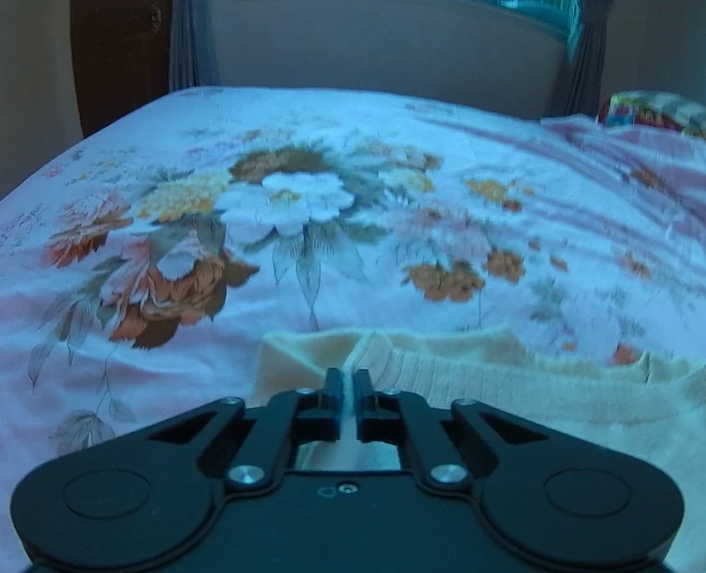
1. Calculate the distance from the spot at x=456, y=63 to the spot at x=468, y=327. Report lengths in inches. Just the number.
61.9
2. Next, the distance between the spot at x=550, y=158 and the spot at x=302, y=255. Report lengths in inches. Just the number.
21.8
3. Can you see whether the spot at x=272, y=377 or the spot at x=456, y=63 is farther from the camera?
spot at x=456, y=63
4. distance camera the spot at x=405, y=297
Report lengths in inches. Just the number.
9.1
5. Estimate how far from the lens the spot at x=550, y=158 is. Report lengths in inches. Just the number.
21.5
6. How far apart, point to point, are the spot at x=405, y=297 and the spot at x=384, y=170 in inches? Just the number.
8.8
